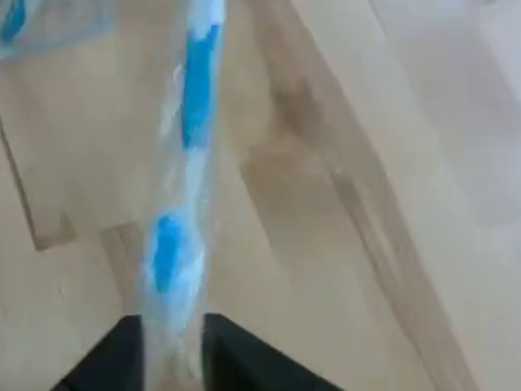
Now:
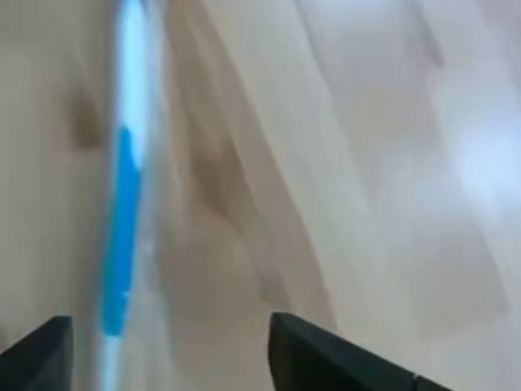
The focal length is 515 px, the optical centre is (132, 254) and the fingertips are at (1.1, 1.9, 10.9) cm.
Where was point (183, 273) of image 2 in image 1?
[269, 182]
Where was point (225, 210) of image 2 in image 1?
[301, 131]
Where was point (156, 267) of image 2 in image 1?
[244, 178]
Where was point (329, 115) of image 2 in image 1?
[387, 52]
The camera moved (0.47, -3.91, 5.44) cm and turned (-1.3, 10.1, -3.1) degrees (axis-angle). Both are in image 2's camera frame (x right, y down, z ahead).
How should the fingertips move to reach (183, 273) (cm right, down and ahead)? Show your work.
Same point in image 1: (269, 182)
Lens distortion: small
With the camera's turn undone = (269, 182) rotated by (1.3, -10.1, 3.1) degrees = (179, 177)
Parallax in y = 177 - 273 = -96 px
Pixels from centre = 177 - 254 = -77 px
Depth = (focal length * move down - pixels from centre * move ahead) / parallax = (515 * (-3.91) - (-77) * 5.44) / (-96) = (-2013.65 - (-418.88)) / (-96) = -1594.77 / (-96) = 16.6 cm
Right of the camera = (x - centre x) * depth / focal length = (183 - 132) * 16.6 / 515 = 1.6 cm
Down from the camera = (y - centre y) * depth / focal length = (273 - 254) * 16.6 / 515 = 0.6 cm
Offset = (right, down, depth) - fingertips = (1.6, 0.6, 16.6) - (1.1, 1.9, 10.9) = (0.5, -1.3, 5.7) cm
Between the fingers? no
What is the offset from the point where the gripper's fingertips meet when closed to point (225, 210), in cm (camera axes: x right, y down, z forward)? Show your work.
Same point in image 1: (301, 131)
Lens distortion: small
With the camera's turn undone = (301, 131) rotated by (1.3, -10.1, 3.1) degrees = (212, 131)
Parallax in y = 131 - 210 = -79 px
Pixels from centre = 131 - 254 = -123 px
Depth = (focal length * move down - pixels from centre * move ahead) / parallax = (515 * (-3.91) - (-123) * 5.44) / (-79) = (-2013.65 - (-669.12)) / (-79) = -1344.53 / (-79) = 17.0 cm
Right of the camera = (x - centre x) * depth / focal length = (225 - 132) * 17.0 / 515 = 3.1 cm
Down from the camera = (y - centre y) * depth / focal length = (210 - 254) * 17.0 / 515 = -1.5 cm
Offset = (right, down, depth) - fingertips = (3.1, -1.5, 17.0) - (1.1, 1.9, 10.9) = (2.0, -3.4, 6.1) cm
Between the fingers? no
